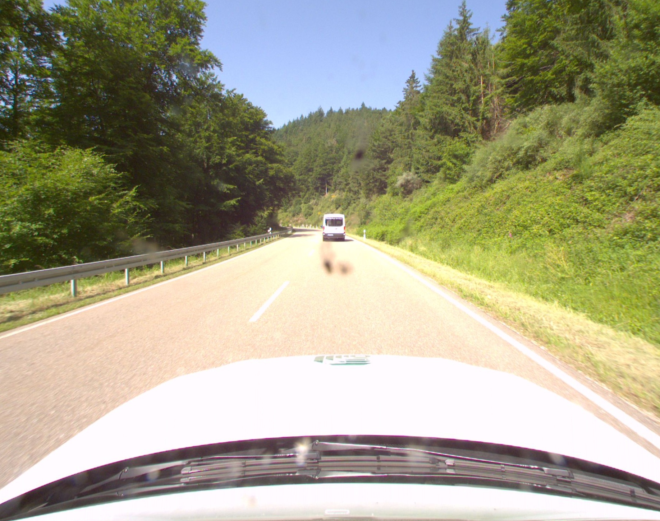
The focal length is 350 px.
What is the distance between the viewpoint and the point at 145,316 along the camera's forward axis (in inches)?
249

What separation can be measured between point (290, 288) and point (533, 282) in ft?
20.3

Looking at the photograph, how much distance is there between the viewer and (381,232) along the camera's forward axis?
3349cm

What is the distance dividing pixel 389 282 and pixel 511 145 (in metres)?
16.5

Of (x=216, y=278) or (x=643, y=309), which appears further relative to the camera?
(x=216, y=278)

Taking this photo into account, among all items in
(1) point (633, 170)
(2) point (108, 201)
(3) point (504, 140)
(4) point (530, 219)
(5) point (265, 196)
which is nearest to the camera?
(1) point (633, 170)

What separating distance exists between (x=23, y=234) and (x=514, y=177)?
21949mm

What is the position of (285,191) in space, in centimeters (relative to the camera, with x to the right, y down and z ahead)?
(-957, -1486, 7483)

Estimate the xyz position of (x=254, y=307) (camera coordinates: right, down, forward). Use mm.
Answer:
(-1427, 854, 6785)

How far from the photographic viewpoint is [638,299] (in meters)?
6.42

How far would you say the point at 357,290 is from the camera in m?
8.24

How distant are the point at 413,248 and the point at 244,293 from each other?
50.4ft

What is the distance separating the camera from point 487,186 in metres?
23.0

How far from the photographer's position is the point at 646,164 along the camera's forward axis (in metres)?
9.28

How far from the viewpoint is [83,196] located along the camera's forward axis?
49.2 feet

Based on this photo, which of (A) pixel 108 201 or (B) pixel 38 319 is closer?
(B) pixel 38 319

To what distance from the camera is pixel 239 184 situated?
65538mm

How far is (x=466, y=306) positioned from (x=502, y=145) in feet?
61.0

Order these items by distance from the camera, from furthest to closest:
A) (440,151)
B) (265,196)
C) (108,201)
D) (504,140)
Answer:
(265,196), (440,151), (504,140), (108,201)

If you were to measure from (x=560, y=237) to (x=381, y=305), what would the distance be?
7.44 metres

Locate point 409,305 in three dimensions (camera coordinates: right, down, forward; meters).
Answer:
(1.49, 0.81, 6.60)

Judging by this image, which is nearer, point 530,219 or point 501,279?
point 501,279

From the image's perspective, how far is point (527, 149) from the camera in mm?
18529
